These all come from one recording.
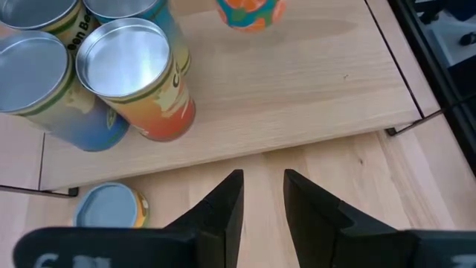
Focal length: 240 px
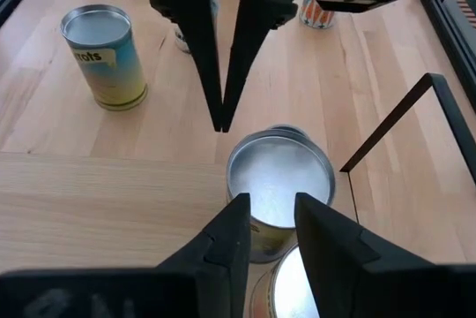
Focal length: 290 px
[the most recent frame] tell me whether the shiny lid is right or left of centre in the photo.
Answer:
Left
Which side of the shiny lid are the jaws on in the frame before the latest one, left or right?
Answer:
Right
